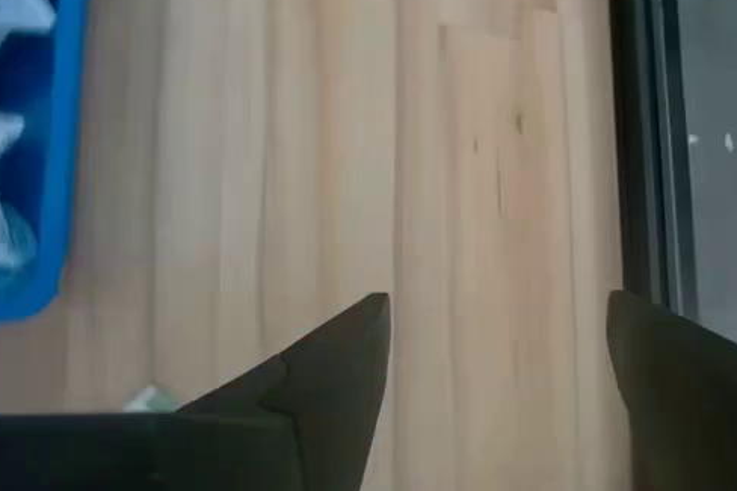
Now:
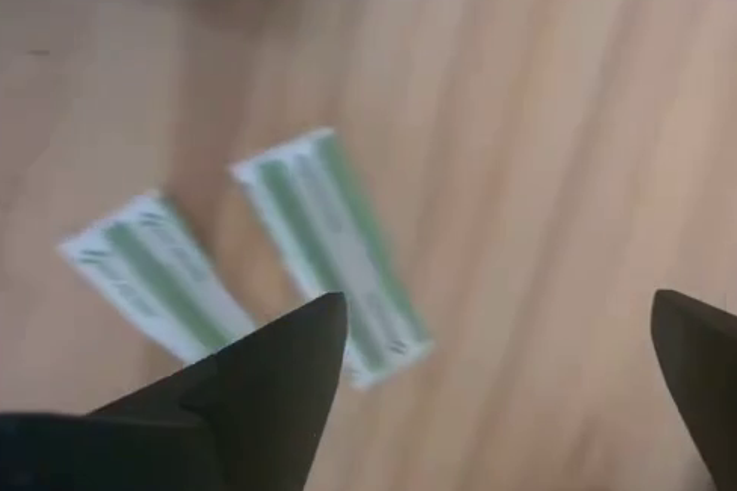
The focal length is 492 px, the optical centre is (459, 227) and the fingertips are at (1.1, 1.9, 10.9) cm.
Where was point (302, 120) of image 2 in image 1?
[127, 392]
